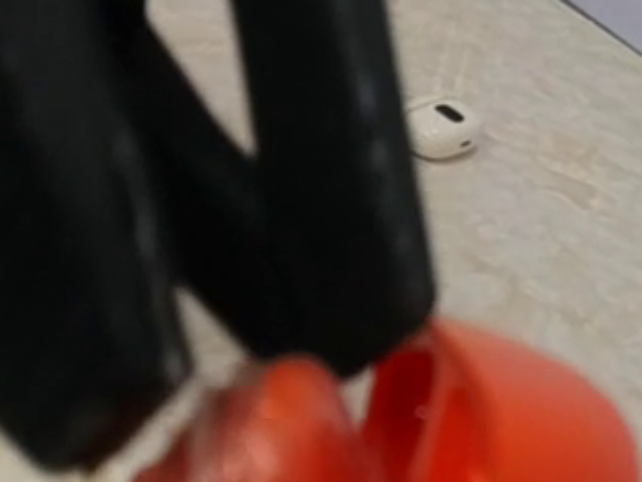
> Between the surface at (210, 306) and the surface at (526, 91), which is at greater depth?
surface at (526, 91)
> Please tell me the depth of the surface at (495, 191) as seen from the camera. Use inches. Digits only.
23.2
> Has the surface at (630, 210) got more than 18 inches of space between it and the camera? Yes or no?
Yes.
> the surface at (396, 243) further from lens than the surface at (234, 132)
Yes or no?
No.
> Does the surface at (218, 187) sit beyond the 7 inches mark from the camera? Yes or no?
No.
